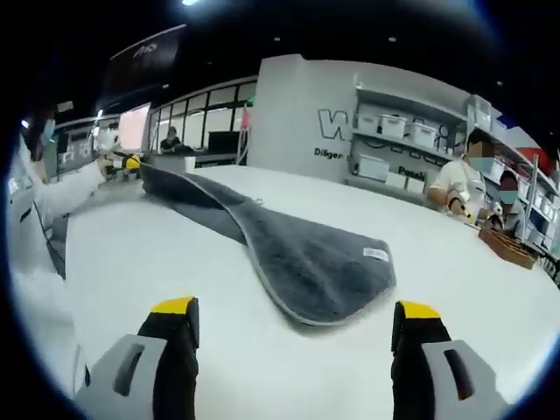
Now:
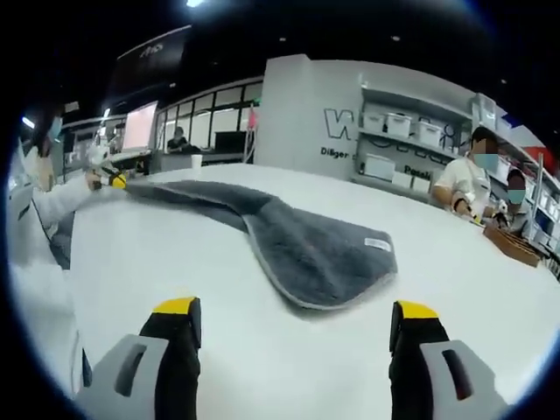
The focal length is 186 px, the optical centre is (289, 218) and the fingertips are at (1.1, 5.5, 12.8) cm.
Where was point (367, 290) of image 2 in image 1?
[366, 306]
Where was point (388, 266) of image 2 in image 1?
[387, 279]
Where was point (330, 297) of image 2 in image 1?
[330, 313]
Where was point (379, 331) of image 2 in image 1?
[378, 344]
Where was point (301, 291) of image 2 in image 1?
[301, 307]
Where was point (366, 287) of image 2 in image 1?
[365, 303]
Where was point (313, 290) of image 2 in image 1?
[313, 306]
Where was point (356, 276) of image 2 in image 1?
[356, 291]
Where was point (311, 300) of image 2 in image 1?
[311, 316]
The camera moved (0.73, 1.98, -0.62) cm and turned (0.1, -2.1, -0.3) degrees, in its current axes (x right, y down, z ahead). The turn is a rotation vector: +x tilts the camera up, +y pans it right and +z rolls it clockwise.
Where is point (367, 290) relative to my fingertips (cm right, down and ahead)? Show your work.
Match in image 1: (366, 306)
Lens distortion: too large to triangulate
Depth ~ 19.6 cm
Right of the camera ~ 9.3 cm
Down from the camera ~ 8.7 cm
From the fingertips = (right, down, depth) - fingertips = (9.3, 8.7, 19.6) - (1.1, 5.5, 12.8) = (8.2, 3.2, 6.8) cm
Would the fingertips close on that exact spot? no
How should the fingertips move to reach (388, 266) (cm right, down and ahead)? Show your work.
Match in image 1: (387, 279)
Lens distortion: too large to triangulate
Depth ~ 23.5 cm
Right of the camera ~ 14.2 cm
Down from the camera ~ 7.0 cm
From the fingertips = (right, down, depth) - fingertips = (14.2, 7.0, 23.5) - (1.1, 5.5, 12.8) = (13.1, 1.5, 10.7) cm
Would the fingertips close on that exact spot? no
